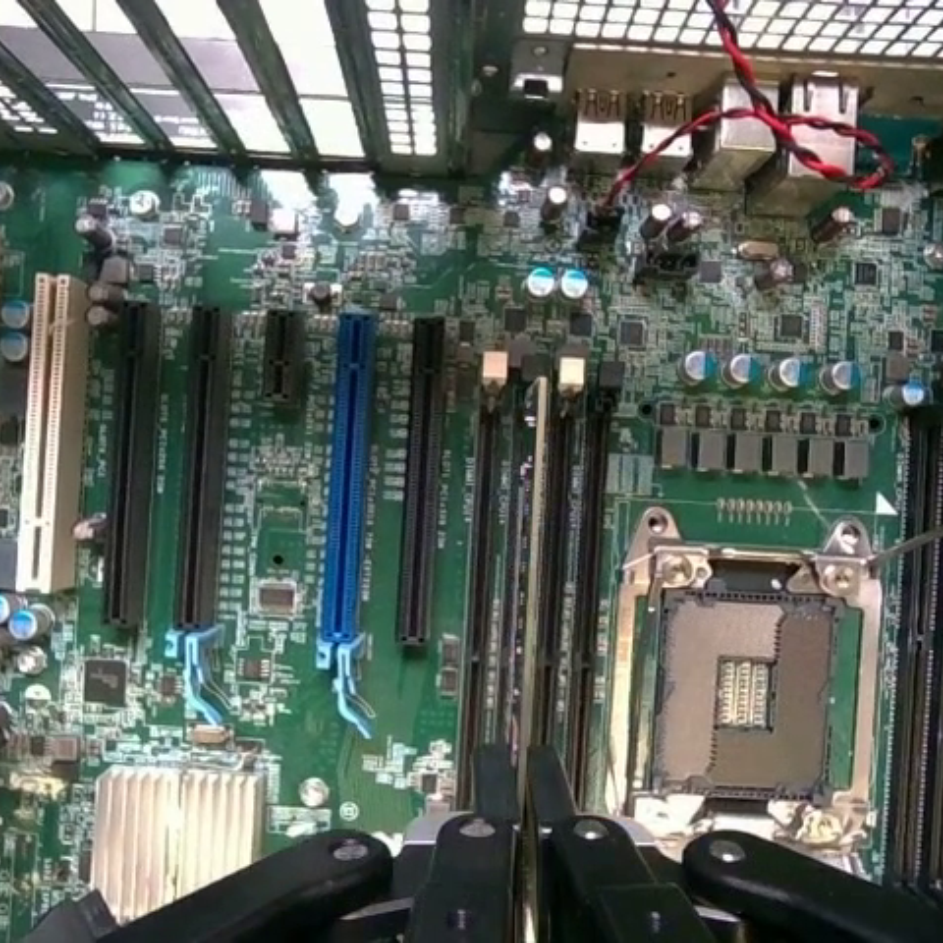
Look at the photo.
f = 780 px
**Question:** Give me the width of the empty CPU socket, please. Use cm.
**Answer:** approx. 4.7 centimeters

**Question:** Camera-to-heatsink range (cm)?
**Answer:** approx. 21.4 centimeters

